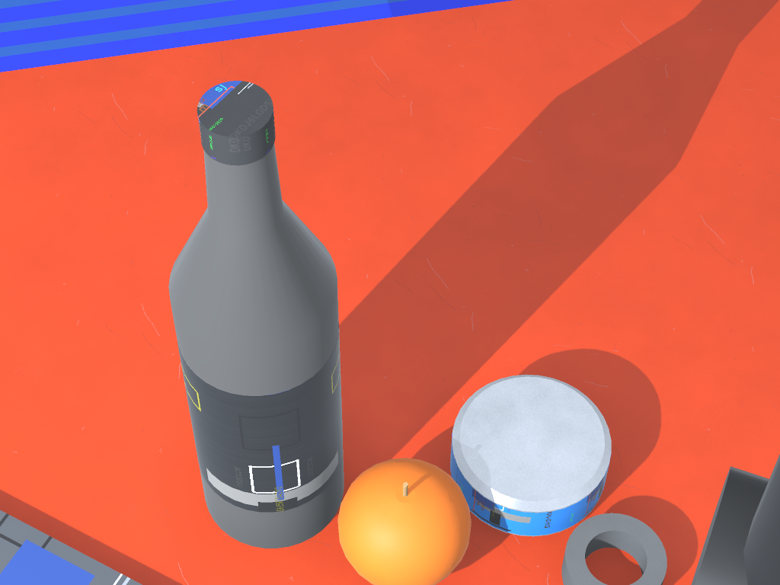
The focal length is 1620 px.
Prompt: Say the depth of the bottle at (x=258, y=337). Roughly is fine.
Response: 71 centimetres.

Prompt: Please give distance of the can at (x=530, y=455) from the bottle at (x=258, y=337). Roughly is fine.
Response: 21 centimetres.

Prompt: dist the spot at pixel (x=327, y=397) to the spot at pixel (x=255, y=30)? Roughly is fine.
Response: 159 centimetres.

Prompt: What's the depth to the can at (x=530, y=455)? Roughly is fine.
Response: 85 centimetres.

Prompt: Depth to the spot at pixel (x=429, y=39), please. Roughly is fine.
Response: 108 centimetres.

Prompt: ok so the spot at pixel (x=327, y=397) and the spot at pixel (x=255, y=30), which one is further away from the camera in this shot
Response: The spot at pixel (x=255, y=30).

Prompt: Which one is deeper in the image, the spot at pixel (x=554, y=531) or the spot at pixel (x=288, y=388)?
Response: The spot at pixel (x=554, y=531).

